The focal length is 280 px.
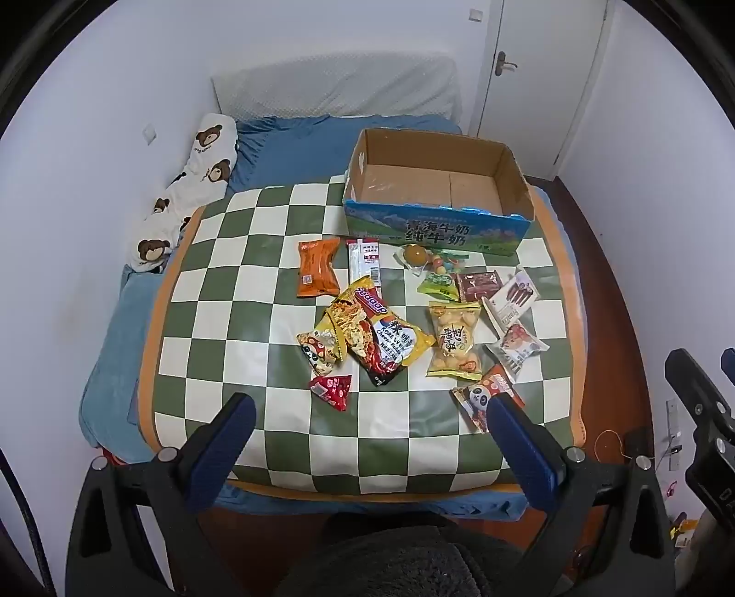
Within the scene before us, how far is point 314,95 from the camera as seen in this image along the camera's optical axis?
1309 millimetres

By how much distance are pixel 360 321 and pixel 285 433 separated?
0.224 metres

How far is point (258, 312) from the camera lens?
493 mm

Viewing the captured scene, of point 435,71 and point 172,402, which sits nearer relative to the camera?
point 172,402

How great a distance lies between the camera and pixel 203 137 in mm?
1096

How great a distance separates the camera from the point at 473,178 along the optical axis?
1.995ft

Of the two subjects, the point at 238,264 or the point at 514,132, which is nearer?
the point at 238,264

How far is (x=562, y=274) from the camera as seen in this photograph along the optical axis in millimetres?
497

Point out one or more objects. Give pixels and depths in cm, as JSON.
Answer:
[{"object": "red-and-white stick packet", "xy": [365, 262], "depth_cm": 53.1}, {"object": "cardboard box", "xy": [436, 183], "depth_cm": 59.4}, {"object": "green-and-white checkered mat", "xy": [276, 294], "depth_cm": 50.9}, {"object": "small red triangular packet", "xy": [333, 390], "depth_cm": 43.2}, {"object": "orange packet", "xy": [317, 268], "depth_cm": 52.2}, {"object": "yellow noodle packet", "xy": [377, 331], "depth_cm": 46.7}]

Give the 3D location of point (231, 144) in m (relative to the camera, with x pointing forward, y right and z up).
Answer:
(1.169, -0.713, 0.867)

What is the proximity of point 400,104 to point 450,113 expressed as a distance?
328mm

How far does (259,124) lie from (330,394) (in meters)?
1.668

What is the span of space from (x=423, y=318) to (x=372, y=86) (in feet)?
5.063

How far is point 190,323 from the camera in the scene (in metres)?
0.476

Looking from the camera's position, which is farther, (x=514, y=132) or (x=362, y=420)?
(x=514, y=132)

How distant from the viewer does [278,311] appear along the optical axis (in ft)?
1.632

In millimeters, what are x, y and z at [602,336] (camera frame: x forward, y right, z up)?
(1293, 1436, -160)

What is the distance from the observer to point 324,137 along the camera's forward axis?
1.297 m
